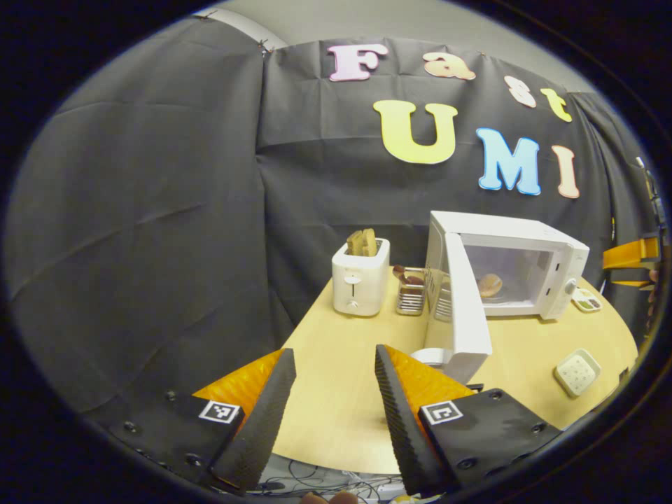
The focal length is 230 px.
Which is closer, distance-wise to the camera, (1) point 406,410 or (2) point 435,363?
(1) point 406,410

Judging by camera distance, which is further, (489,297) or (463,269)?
(489,297)

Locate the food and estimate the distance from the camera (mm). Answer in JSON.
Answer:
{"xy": [490, 285], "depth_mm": 551}

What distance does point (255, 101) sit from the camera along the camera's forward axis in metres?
0.736

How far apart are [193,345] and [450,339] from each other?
2.620 feet

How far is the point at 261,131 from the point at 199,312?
2.869 ft

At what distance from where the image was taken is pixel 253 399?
0.076 m

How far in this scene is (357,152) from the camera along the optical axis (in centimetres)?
83.0

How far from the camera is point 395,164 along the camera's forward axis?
833 millimetres

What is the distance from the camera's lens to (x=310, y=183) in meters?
0.906

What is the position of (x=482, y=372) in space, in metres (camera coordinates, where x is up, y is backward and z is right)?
(-0.299, -0.343, 0.325)

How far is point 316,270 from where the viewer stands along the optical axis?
3.502 feet

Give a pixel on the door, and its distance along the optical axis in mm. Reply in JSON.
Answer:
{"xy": [464, 309], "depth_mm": 198}

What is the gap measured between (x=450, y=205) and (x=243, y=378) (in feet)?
3.253

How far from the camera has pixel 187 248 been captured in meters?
0.606

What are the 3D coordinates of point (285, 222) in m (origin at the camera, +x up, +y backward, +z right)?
(0.155, -0.993, -0.228)

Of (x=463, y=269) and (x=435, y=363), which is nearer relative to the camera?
(x=435, y=363)

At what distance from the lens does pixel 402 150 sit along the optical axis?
80.3 cm

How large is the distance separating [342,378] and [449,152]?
3.235 ft
